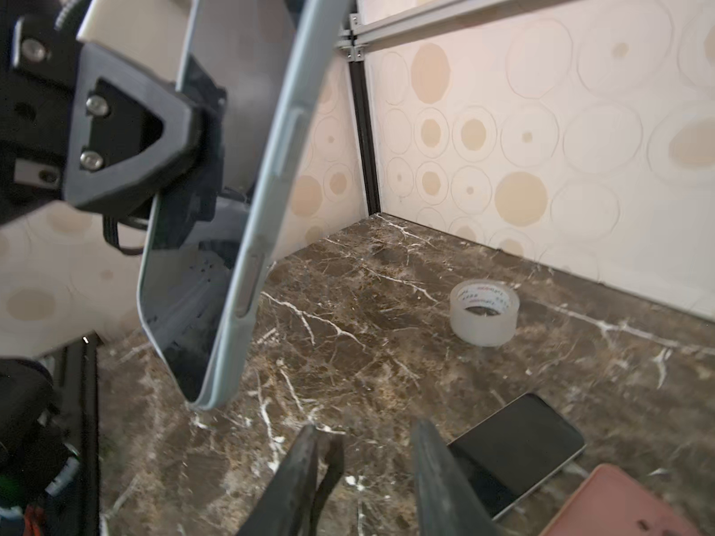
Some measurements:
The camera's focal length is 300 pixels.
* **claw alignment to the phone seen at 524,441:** Right: 16.7 centimetres, down: 21.0 centimetres.
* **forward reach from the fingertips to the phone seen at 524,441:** 14.0 centimetres.
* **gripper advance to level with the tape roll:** 35.4 centimetres.
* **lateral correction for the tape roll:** Right.
